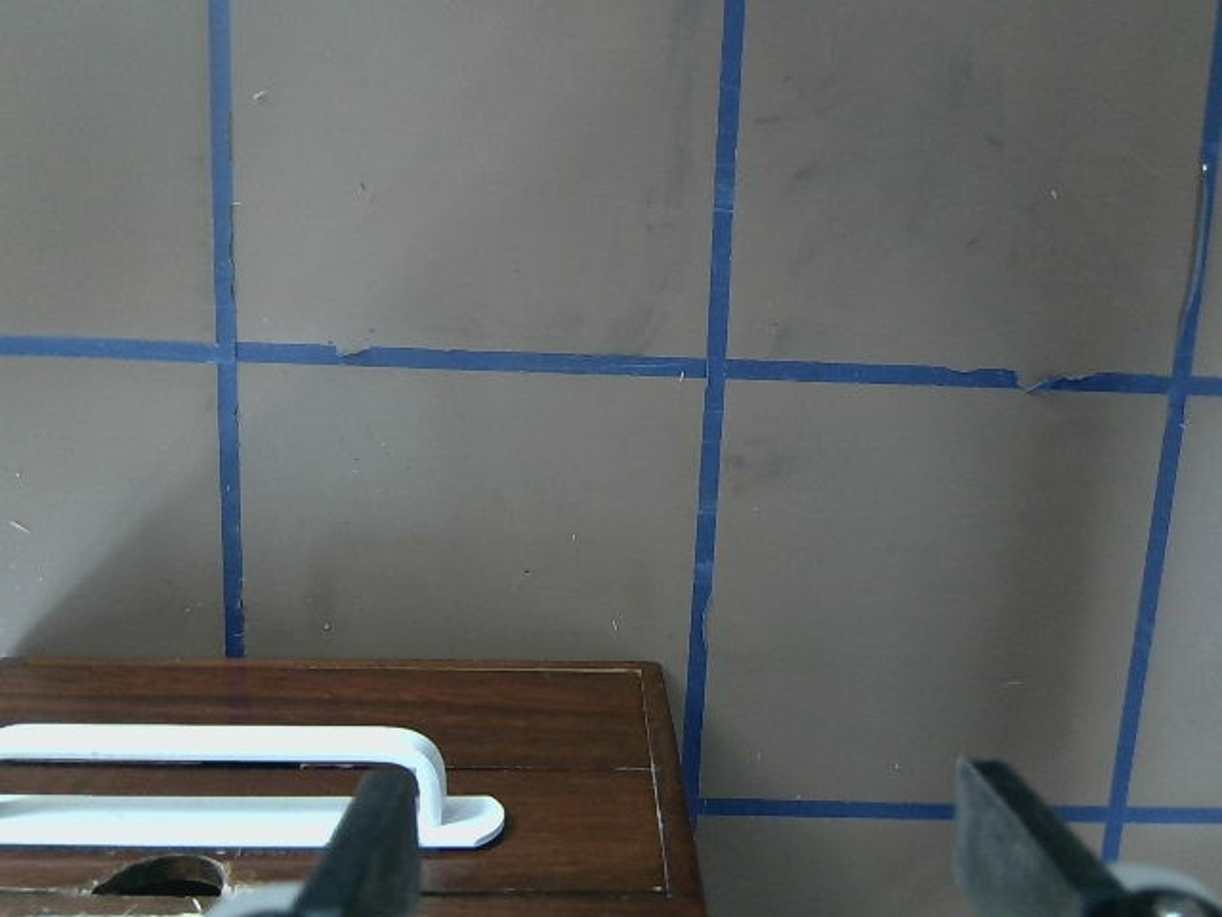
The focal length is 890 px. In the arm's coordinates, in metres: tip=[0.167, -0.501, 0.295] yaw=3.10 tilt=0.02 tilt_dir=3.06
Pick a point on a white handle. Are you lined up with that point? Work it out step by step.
White handle: pixel (31, 820)
Where the gripper would land: (631, 514)
Offset right in the image ≈ -0.212 m
Offset up in the image ≈ -0.076 m
Image right, in the arm's axes = (cos(yaw), sin(yaw)) = (cos(3.10), sin(3.10)) = (-0.999, 0.042)
Image up, in the arm's axes = (-sin(yaw), cos(yaw)) = (-0.042, -0.999)
Move = offset right × image right + offset up × image up = -0.212 × (-0.999, 0.042) + (-0.076) × (-0.042, -0.999) = (0.215, 0.067) m
Goal = tip + move = (0.167, -0.501) + (0.215, 0.067) = (0.382, -0.434) m
Length of the move = √(0.215² + 0.067²) = 0.225 m
Lined up (within 0.02 m)? 0.225 ≥ 0.02, so no
